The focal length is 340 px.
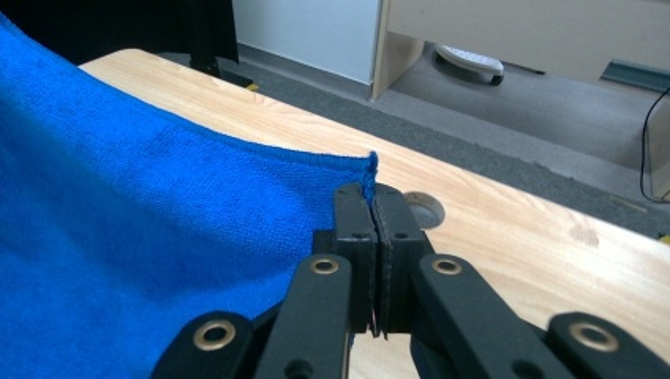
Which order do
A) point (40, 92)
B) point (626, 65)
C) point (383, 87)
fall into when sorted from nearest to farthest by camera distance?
point (40, 92) → point (626, 65) → point (383, 87)

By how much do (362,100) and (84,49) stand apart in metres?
1.099

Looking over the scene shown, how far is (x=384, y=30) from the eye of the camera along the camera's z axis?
4.556 ft

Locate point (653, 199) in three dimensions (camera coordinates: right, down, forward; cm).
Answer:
(110.3, 3.7, 117.9)

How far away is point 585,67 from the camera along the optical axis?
110.6 centimetres

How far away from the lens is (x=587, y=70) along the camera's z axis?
110.9cm

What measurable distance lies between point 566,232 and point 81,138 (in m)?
0.385

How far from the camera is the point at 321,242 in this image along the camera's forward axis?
0.289 feet

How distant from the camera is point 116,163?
0.166 m

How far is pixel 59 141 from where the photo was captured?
0.557ft

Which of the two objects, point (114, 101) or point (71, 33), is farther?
point (71, 33)

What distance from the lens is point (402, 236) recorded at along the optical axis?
0.078m

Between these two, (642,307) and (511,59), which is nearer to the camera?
(642,307)

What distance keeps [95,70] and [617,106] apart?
6.684 ft

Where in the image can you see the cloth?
(157,237)

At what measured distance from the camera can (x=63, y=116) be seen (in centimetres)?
16.8

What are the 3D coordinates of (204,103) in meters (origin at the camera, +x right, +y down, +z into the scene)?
(-0.174, -0.115, 0.459)

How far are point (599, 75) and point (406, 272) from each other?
4.523 feet
